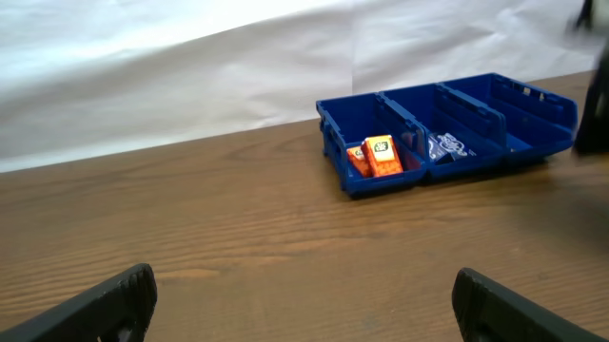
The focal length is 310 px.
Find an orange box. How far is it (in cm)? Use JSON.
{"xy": [379, 150], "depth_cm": 39.5}
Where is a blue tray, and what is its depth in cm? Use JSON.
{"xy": [500, 128], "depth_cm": 37.0}
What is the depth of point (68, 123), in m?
0.56
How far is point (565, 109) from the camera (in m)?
0.38
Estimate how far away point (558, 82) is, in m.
0.65
